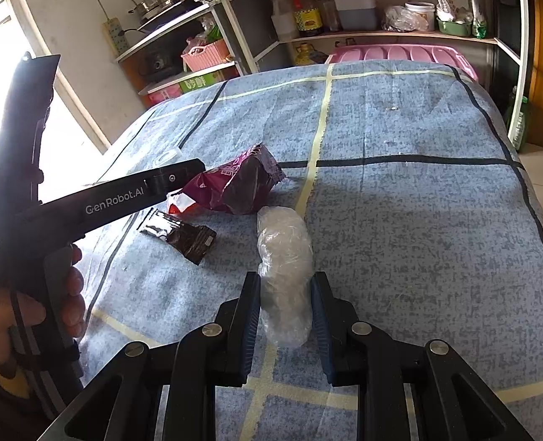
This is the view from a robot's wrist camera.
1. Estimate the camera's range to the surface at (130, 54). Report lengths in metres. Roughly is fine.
I'd say 0.95 metres.
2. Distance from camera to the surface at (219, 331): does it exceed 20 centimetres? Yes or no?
No
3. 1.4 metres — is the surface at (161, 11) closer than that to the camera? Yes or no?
Yes
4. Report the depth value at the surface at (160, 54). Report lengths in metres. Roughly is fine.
Its depth is about 1.04 metres.
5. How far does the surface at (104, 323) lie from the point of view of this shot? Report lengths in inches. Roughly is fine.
Approximately 7 inches.
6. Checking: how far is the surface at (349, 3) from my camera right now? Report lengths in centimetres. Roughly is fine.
Roughly 72 centimetres from the viewpoint.
